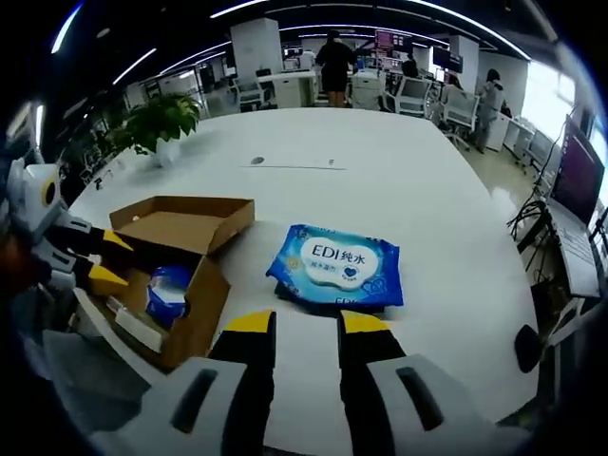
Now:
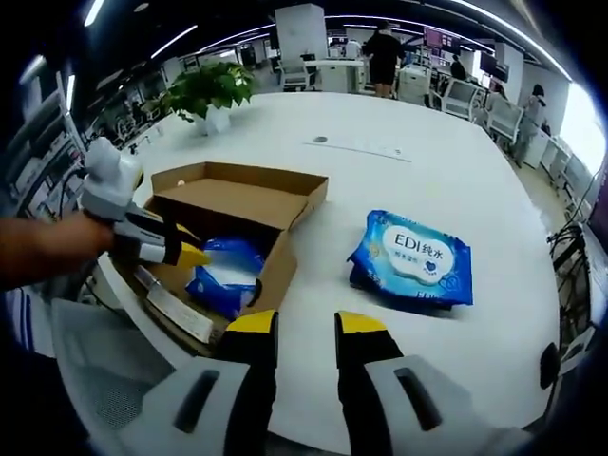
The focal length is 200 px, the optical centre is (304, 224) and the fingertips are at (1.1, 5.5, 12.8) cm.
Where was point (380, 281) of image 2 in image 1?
[298, 292]
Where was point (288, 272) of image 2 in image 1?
[218, 289]
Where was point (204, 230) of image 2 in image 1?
[155, 259]
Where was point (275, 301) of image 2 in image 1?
[210, 315]
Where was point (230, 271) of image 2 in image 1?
[175, 292]
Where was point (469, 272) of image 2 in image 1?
[397, 272]
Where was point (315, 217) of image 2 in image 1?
[245, 237]
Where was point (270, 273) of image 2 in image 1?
[195, 291]
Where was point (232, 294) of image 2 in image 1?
[174, 312]
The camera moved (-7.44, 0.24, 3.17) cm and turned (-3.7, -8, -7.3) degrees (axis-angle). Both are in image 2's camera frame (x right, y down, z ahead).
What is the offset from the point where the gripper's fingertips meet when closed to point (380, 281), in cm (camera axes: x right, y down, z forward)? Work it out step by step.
Same point in image 1: (298, 292)
Lens distortion: too large to triangulate
Estimated depth ~ 22.3 cm
Right of the camera ~ 9.2 cm
Down from the camera ~ 6.9 cm
Offset = (right, down, depth) - fingertips = (9.2, 6.9, 22.3) - (1.1, 5.5, 12.8) = (8.1, 1.4, 9.5) cm
Between the fingers? no
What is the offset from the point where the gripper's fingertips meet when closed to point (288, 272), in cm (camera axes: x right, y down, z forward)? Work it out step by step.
Same point in image 1: (218, 289)
Lens distortion: too large to triangulate
Estimated depth ~ 24.6 cm
Right of the camera ~ -2.1 cm
Down from the camera ~ 6.0 cm
Offset = (right, down, depth) - fingertips = (-2.1, 6.0, 24.6) - (1.1, 5.5, 12.8) = (-3.2, 0.5, 11.8) cm
Between the fingers? no
